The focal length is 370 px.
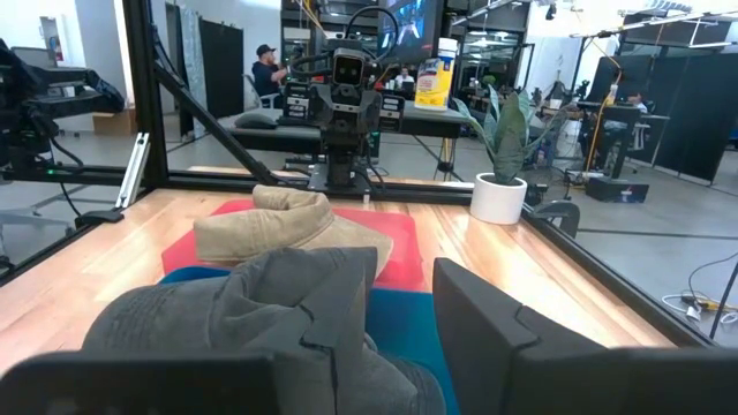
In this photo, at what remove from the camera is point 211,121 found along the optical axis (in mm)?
712

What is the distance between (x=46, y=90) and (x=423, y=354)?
2.669 feet

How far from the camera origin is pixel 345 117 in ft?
1.912

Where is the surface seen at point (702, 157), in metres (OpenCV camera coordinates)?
(4.207, -0.665, 4.620)

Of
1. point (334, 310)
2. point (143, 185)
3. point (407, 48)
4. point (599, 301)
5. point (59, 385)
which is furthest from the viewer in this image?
point (407, 48)

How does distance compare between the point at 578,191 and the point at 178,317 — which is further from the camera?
the point at 578,191

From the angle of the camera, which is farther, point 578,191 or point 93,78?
point 578,191

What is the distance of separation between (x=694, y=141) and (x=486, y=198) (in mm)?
5590

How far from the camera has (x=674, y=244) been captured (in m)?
3.035

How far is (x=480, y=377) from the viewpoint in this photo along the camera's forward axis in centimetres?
7.4

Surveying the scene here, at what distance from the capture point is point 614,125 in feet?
14.385

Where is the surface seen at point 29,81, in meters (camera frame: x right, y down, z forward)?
(-0.602, -0.231, 0.663)

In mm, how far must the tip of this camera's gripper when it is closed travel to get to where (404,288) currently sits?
251

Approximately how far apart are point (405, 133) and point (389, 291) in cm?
82.8

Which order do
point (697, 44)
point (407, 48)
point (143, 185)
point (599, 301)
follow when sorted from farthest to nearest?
point (697, 44)
point (407, 48)
point (143, 185)
point (599, 301)

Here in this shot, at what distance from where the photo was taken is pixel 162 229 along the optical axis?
1.854 feet

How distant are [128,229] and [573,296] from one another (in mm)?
633

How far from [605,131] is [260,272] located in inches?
206.76

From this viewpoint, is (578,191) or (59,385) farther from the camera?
(578,191)

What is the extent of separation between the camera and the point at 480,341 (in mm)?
73

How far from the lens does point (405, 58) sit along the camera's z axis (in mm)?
1170

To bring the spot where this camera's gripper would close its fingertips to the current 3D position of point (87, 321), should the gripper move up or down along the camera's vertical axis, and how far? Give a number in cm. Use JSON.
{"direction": "down", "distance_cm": 9.0}

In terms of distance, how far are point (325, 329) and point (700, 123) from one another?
243.41 inches

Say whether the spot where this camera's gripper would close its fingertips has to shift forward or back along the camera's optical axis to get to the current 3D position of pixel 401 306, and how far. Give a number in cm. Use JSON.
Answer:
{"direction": "forward", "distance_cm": 23.2}

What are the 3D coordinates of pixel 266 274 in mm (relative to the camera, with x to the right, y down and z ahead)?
(-64, 42, 242)

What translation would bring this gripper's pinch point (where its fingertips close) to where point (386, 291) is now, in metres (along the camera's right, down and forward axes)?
(0.008, 0.054, 0.230)

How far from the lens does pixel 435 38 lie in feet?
3.255
